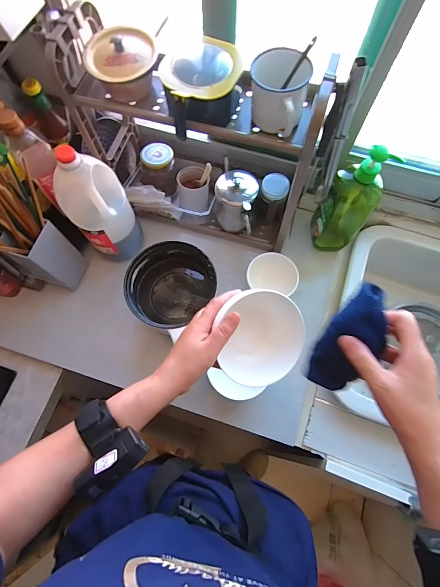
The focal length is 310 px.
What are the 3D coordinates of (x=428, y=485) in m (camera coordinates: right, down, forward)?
(0.187, 0.172, 0.279)

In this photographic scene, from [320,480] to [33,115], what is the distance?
153.3 centimetres

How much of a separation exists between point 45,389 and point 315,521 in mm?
1147

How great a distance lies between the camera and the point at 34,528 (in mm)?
287

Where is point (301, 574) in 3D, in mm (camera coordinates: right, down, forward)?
(95, 328, 364)

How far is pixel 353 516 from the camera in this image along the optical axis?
46.96 inches

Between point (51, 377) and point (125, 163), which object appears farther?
point (125, 163)

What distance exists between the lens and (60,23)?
44.4cm

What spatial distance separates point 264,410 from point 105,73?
26.95 inches

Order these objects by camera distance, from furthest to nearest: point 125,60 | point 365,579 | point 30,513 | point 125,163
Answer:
1. point 365,579
2. point 125,163
3. point 125,60
4. point 30,513

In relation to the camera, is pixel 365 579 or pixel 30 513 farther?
pixel 365 579

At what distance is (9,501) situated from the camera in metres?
0.28

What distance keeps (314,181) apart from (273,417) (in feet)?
1.64

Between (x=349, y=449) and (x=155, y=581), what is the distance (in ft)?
1.62

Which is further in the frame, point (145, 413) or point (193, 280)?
point (193, 280)

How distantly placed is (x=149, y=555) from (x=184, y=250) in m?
0.48

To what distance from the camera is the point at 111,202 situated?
594 mm

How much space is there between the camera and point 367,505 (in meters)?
1.29

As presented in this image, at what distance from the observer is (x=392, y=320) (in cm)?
32.5

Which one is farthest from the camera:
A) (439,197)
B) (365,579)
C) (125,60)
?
(365,579)

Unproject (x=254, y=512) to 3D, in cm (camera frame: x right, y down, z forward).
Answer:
(4.2, 27.0, 38.5)

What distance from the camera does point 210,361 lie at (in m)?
0.37

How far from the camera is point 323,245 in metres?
0.75
